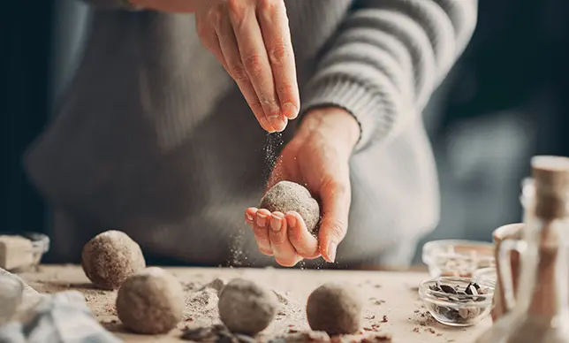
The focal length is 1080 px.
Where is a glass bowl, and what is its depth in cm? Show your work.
Pixel: (457, 300)
Edge pixels: (419, 295), (491, 303)
Apparent size = √((491 - 419)² + (303 - 295)²) = 72 px
Physical size ≈ 5.9 cm
Depth = focal length · physical size / apparent size = 1080 · 5.9 / 72 = 88.5 cm
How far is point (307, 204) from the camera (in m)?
0.940
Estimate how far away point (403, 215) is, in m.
1.235
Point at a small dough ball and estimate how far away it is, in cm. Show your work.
Pixel: (150, 301)
Edge pixels: (118, 317), (181, 286)
Apparent size = √((181 - 118)² + (317 - 286)²) = 70 px
Physical size ≈ 5.3 cm
Depth = focal length · physical size / apparent size = 1080 · 5.3 / 70 = 81.8 cm
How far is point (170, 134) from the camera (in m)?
1.187
